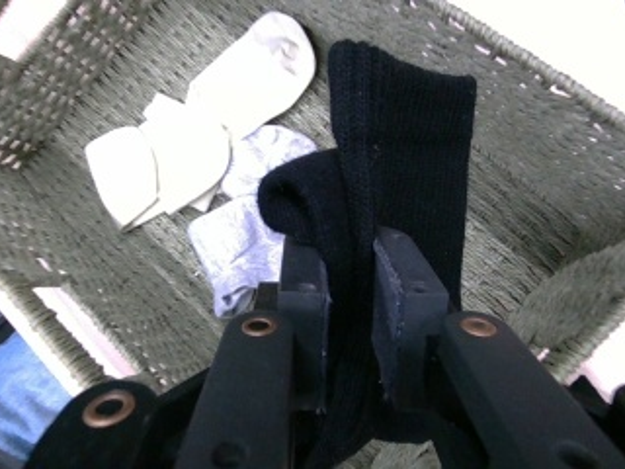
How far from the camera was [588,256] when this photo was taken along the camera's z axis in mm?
239

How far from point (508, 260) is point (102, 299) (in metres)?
0.278

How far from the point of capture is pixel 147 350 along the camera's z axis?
27.9cm

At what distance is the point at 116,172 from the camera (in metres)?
0.334

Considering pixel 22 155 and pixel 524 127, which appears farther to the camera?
pixel 22 155

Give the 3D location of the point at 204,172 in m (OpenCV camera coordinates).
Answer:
(-0.081, -0.046, 0.315)

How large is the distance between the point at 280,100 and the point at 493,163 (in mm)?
158

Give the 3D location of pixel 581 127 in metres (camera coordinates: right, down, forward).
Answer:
(0.122, -0.049, 0.194)

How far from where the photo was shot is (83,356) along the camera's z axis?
0.224 metres

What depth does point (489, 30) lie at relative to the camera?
18.9 centimetres

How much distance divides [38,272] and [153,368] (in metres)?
0.093

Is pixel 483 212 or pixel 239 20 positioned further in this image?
pixel 239 20

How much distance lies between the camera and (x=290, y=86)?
316 millimetres

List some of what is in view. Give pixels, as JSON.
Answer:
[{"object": "black sock", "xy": [401, 147]}]

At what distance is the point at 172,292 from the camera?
32.8cm

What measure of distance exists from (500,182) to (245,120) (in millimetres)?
188

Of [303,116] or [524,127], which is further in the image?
[303,116]

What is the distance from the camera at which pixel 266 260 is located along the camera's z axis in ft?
0.979
